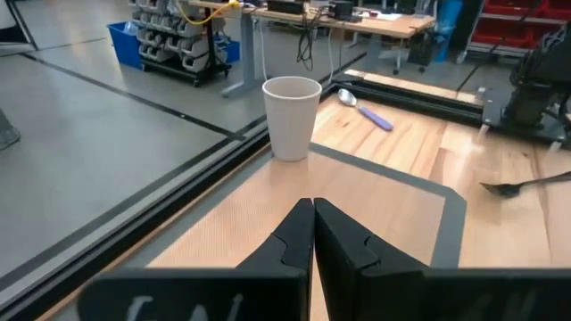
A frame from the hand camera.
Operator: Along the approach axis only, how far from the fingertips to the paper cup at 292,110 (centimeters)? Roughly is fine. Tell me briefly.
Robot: 29 cm in the pointing direction.
